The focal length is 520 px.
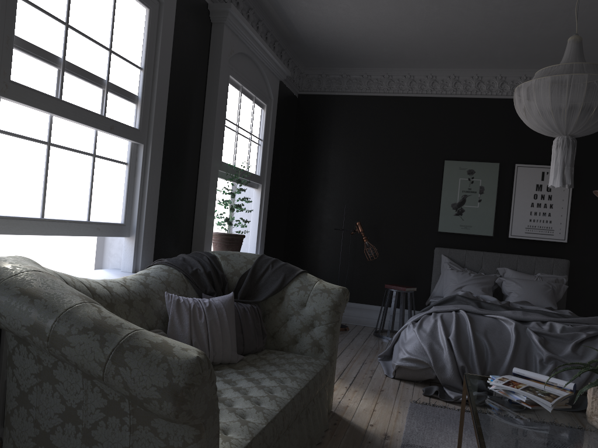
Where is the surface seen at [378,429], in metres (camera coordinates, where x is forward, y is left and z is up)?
(3.67, -0.56, -1.38)

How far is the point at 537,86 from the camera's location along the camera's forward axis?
3702 millimetres

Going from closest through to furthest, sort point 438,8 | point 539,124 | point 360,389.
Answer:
1. point 539,124
2. point 360,389
3. point 438,8

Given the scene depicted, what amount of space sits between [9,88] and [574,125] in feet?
11.9

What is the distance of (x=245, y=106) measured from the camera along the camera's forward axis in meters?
5.94

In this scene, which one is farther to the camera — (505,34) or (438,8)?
(505,34)

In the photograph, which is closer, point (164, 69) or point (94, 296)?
point (94, 296)

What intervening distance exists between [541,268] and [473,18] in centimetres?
347

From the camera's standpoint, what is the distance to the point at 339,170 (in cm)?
805

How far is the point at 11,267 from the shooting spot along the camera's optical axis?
6.11 feet

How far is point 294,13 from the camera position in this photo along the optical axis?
612 centimetres

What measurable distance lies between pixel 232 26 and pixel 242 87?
0.75 m

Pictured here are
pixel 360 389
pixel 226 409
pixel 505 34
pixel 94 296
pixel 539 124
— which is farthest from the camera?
pixel 505 34

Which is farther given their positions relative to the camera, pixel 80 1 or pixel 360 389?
pixel 360 389

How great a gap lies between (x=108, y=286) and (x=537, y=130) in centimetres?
328

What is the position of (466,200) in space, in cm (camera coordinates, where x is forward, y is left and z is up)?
(751, -243, 49)

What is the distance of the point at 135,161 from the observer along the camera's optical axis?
396cm

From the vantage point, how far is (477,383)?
118 inches

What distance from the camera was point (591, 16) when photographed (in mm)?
5506

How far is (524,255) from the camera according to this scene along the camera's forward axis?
7220 millimetres

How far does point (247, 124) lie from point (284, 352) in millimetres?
3131

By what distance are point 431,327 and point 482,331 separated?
18.4 inches

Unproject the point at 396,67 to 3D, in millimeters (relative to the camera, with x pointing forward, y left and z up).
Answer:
(7691, -1453, 2483)
